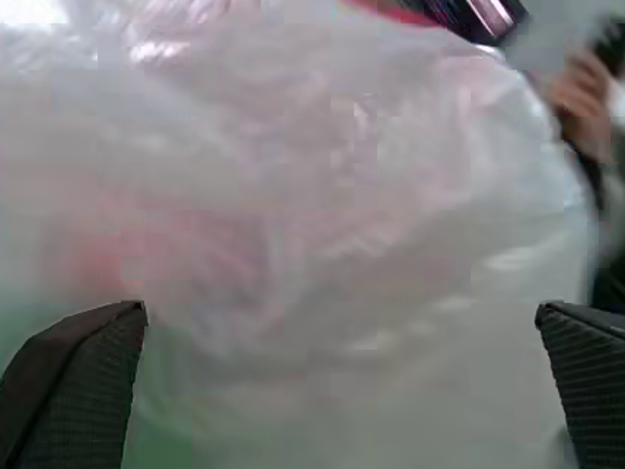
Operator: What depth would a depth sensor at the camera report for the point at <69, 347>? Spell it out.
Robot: Seven centimetres
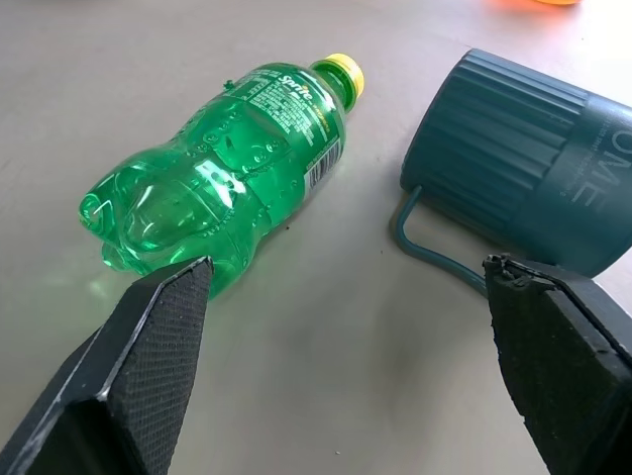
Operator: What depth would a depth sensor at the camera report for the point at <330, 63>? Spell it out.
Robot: Twenty centimetres
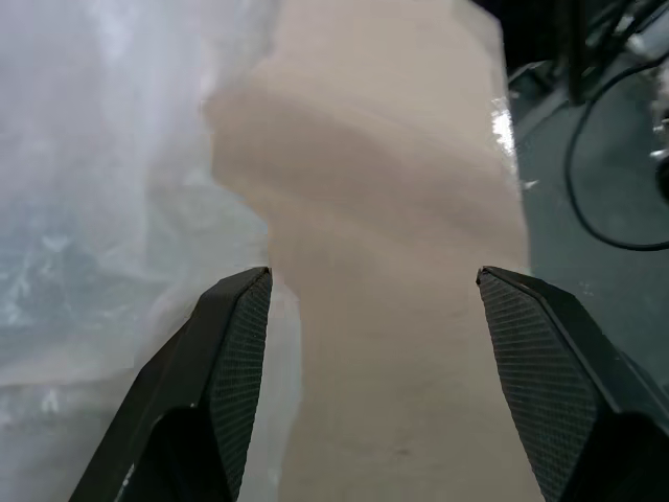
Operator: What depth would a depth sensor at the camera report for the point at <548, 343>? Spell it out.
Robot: Seven centimetres
